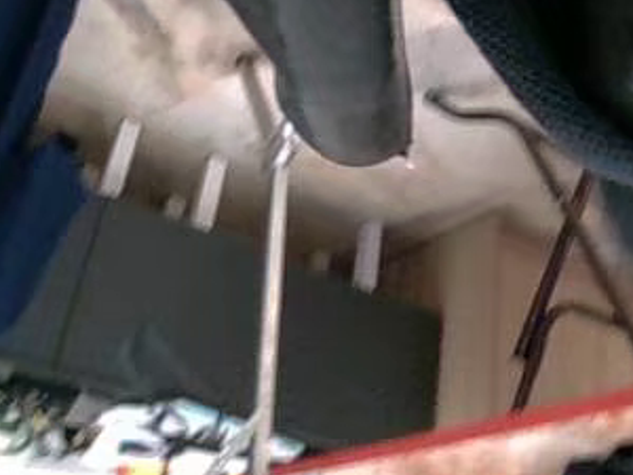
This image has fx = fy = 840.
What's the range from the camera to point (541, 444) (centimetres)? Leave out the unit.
79.7
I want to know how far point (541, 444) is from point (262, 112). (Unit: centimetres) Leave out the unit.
67.8
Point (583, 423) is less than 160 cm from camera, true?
Yes
